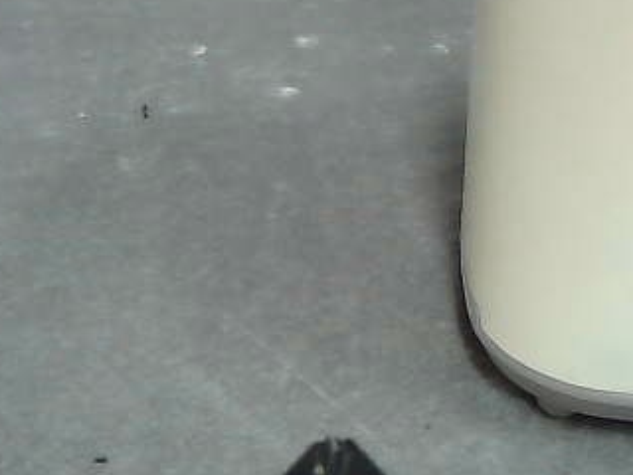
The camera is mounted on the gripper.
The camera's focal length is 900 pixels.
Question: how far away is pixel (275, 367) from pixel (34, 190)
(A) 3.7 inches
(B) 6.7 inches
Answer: B

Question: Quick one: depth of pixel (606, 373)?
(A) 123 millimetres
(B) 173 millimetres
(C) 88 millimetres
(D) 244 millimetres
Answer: D

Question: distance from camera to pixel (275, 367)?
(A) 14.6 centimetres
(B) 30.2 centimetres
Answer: B

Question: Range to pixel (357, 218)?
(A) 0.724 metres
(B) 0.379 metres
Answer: B

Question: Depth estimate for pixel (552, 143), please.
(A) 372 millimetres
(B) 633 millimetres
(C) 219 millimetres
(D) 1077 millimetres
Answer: C

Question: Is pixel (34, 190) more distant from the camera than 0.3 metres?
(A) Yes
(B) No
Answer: A

